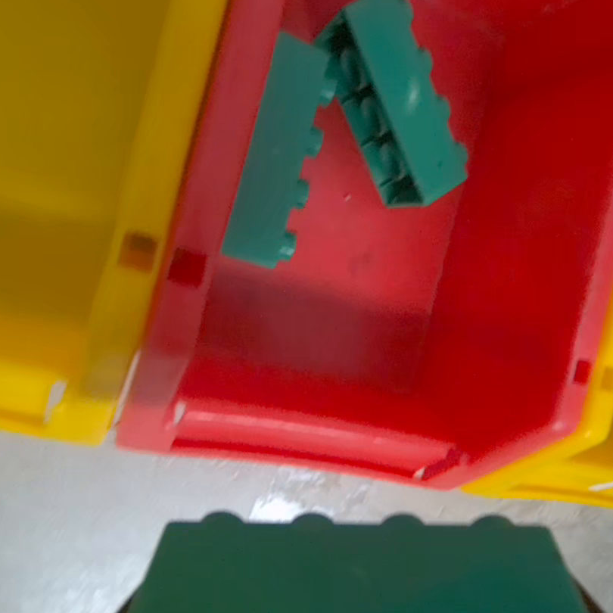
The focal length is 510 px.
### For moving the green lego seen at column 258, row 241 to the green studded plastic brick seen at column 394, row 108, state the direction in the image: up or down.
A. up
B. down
A

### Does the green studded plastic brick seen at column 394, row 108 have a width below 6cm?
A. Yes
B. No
A

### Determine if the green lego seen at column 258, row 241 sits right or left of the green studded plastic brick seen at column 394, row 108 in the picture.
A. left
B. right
A

